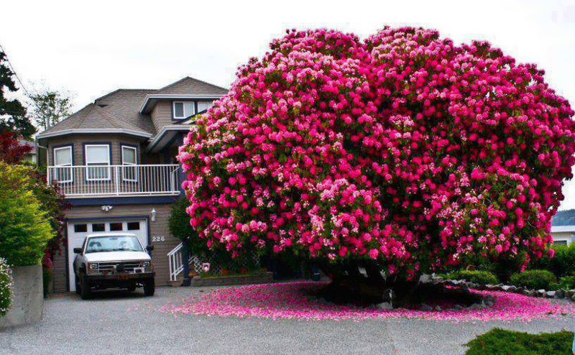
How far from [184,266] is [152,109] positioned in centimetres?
916

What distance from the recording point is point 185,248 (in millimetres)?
21328

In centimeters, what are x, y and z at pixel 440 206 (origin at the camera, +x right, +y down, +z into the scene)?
(278, 53, 1150)

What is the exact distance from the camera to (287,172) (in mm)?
11375

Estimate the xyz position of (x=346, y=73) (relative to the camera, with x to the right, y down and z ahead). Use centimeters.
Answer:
(114, -202, 1231)

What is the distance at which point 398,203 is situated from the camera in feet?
40.3

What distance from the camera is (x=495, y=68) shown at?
1220cm

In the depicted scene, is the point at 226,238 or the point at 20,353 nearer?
the point at 20,353

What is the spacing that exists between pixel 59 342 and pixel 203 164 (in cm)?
458

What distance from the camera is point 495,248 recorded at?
35.9ft

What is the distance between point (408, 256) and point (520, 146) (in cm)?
287

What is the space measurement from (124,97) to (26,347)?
23091 mm

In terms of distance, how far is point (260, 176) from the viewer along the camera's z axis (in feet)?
37.9

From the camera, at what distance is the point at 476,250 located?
36.8ft

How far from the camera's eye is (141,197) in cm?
2203

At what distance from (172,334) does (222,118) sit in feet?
15.5

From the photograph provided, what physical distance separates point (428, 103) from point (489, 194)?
2015 millimetres

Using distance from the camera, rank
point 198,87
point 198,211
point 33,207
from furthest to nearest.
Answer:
point 198,87 > point 198,211 > point 33,207

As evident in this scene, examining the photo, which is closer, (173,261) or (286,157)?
(286,157)

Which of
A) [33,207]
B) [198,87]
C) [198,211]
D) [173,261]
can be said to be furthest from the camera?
[198,87]

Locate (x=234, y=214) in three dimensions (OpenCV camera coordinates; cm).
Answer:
(-99, 69, 1188)

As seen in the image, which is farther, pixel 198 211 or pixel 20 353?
pixel 198 211

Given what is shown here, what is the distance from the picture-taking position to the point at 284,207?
463 inches
